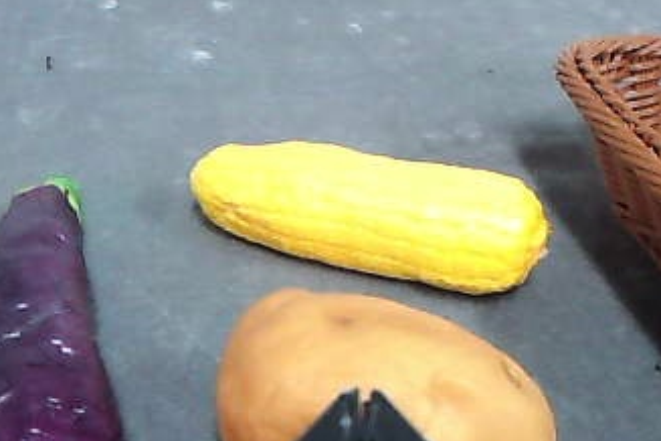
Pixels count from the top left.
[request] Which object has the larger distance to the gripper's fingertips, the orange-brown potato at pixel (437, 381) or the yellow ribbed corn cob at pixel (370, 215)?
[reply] The yellow ribbed corn cob.
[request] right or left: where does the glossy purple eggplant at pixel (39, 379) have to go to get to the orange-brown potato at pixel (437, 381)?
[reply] Right.
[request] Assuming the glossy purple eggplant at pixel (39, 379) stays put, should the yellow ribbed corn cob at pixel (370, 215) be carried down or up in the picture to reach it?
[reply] Down.
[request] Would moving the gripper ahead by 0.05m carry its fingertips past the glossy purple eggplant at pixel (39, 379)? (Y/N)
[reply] N.
